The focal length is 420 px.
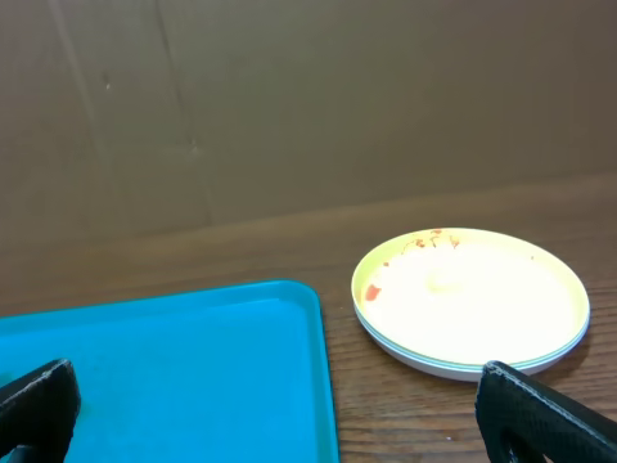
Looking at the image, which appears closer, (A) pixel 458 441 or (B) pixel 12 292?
(A) pixel 458 441

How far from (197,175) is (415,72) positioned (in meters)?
0.332

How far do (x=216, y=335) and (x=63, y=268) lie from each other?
331mm

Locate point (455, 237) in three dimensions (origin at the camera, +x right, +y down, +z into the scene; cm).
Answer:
(15.1, 0.6, 44.5)

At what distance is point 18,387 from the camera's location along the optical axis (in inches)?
2.84

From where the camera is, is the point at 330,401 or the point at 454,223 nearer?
the point at 330,401

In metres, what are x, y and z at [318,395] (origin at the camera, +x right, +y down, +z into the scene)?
(0.007, 0.122, 0.312)

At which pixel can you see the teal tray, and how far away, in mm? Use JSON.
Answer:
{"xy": [189, 373], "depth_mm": 353}

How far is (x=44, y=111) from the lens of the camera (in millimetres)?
570

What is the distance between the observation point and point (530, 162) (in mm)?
597

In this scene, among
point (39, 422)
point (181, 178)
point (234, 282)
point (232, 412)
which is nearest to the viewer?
point (39, 422)

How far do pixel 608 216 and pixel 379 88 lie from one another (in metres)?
0.303

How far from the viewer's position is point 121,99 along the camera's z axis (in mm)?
563

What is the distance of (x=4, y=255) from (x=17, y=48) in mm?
334

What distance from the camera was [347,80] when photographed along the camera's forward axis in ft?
1.812

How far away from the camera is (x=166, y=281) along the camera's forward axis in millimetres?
504

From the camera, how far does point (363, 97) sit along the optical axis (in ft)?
1.841

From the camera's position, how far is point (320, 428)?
0.287m
